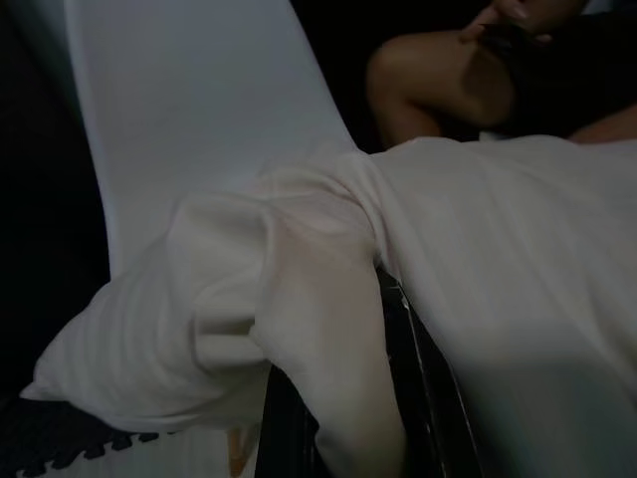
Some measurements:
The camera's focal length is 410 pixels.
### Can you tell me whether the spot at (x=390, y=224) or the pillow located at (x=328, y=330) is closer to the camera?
the pillow located at (x=328, y=330)

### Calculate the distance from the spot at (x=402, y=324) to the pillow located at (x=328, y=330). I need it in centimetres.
~1.7 cm

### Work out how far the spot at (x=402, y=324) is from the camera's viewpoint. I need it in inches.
~2.9 in

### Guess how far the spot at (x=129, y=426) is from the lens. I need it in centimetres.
~15.4 cm

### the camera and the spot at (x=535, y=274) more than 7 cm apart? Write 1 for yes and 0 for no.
1

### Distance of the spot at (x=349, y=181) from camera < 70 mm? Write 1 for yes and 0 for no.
0

